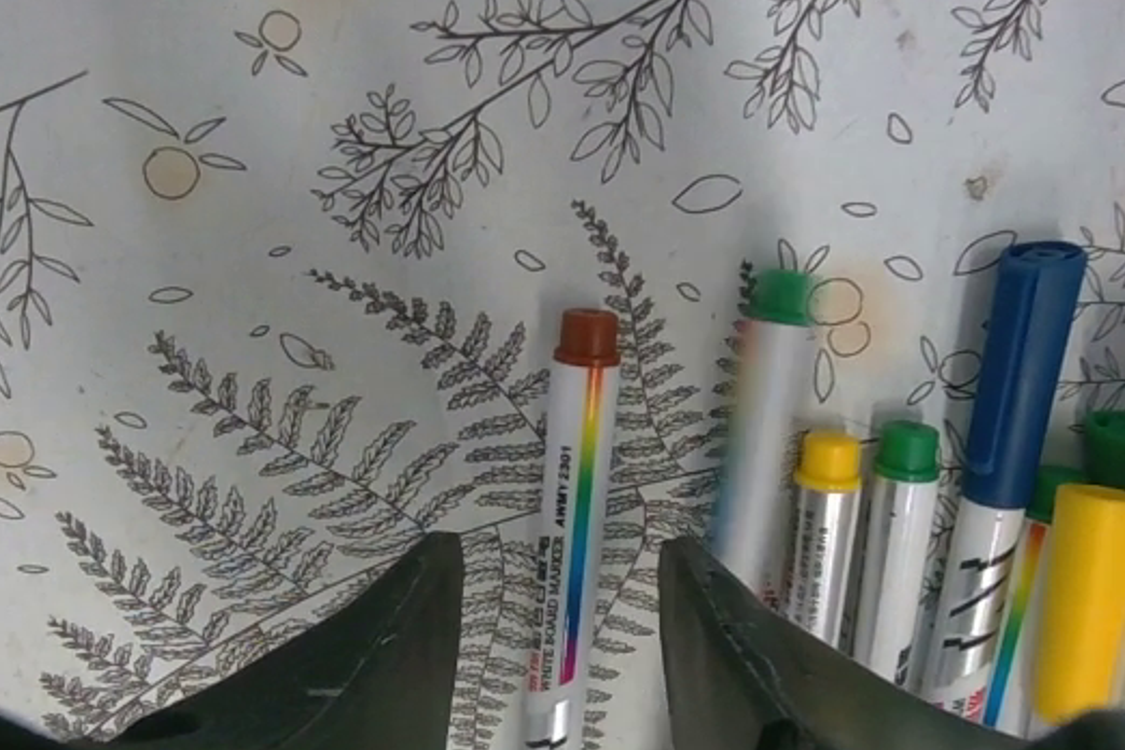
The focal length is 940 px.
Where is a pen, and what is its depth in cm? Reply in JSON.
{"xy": [1042, 266], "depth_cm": 13.6}
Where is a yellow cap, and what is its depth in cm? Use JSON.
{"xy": [1098, 520], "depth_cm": 13.7}
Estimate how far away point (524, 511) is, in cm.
16.0
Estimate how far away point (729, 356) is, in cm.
15.2
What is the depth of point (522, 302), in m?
0.149
